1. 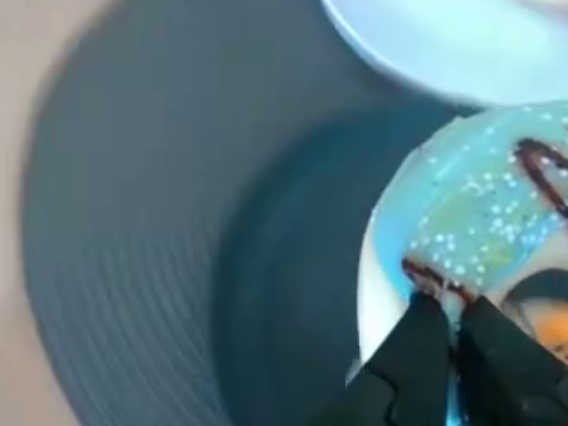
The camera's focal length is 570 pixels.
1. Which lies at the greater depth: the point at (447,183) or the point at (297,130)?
the point at (297,130)
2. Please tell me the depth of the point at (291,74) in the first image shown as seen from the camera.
28.4 cm
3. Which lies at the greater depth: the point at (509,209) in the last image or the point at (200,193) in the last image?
the point at (200,193) in the last image
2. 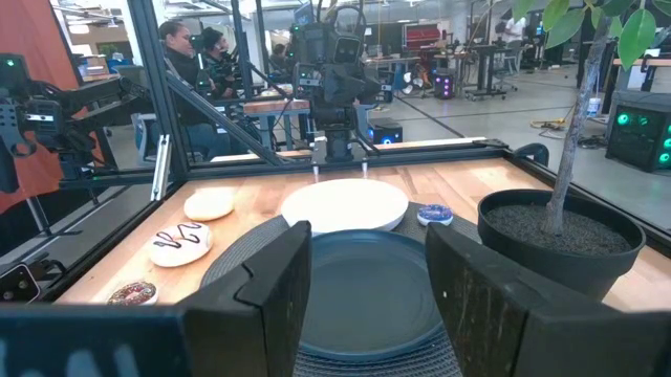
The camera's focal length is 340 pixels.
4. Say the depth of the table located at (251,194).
66.5 cm
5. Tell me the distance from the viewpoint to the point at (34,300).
39.2 cm
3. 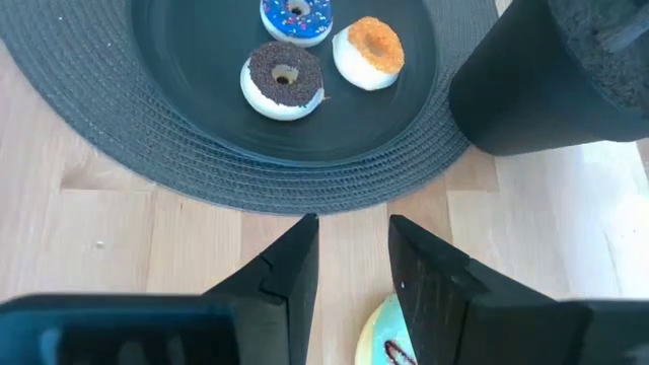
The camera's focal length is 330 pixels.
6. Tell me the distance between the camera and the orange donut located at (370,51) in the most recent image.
21.5 cm
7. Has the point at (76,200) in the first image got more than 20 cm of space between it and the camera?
yes
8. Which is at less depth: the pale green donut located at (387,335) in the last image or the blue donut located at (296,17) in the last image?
the pale green donut
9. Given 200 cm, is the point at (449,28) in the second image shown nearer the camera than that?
no
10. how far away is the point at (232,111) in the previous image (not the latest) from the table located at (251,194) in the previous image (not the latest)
149.4 cm
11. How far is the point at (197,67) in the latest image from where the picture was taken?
20.1 cm
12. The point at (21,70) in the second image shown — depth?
60.3 cm
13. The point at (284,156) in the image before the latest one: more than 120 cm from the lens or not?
no
